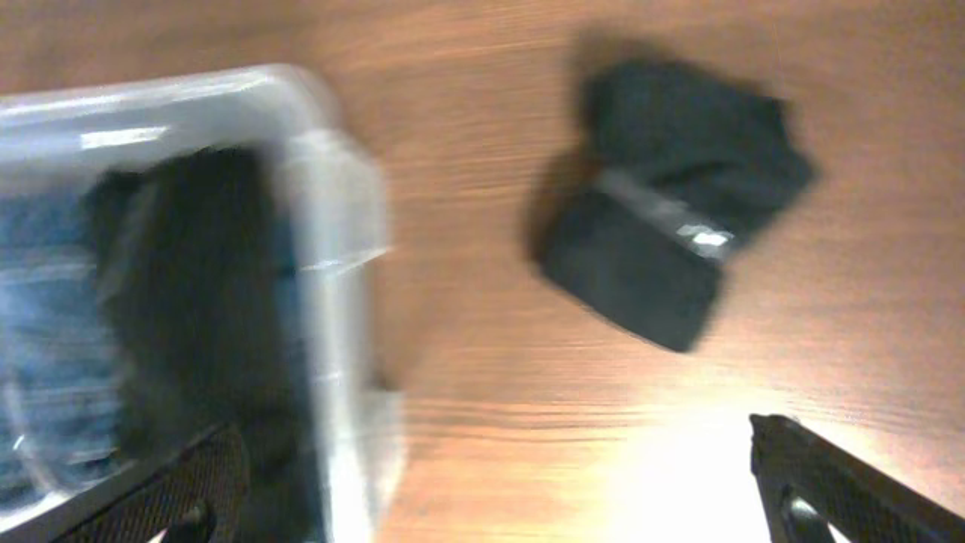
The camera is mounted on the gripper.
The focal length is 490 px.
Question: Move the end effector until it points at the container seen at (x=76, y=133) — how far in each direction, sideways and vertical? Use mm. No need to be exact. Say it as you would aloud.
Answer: Left: two hundred twelve millimetres and up: thirty-one millimetres

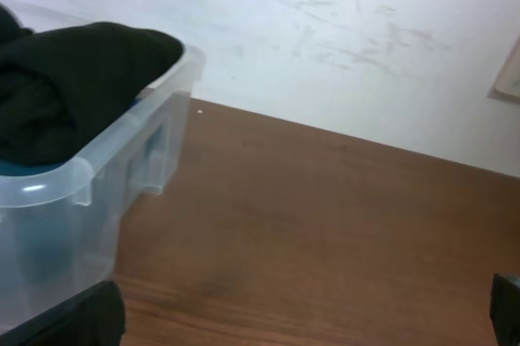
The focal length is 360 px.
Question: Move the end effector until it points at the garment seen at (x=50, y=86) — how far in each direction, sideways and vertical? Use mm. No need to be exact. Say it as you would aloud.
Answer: Left: one hundred forty-three millimetres and up: thirty millimetres

